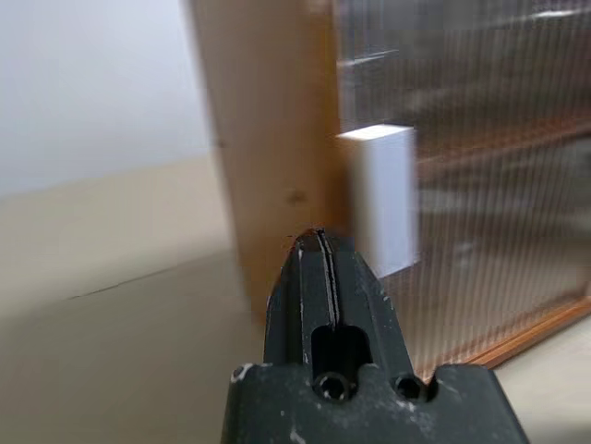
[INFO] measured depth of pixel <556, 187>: 7.7 inches
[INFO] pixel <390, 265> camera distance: 5.0 inches
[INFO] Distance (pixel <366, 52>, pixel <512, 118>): 3.2 inches
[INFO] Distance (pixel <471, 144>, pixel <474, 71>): 1.1 inches
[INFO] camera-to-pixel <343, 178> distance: 4.6 inches
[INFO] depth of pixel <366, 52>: 4.5 inches
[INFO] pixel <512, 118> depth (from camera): 6.0 inches
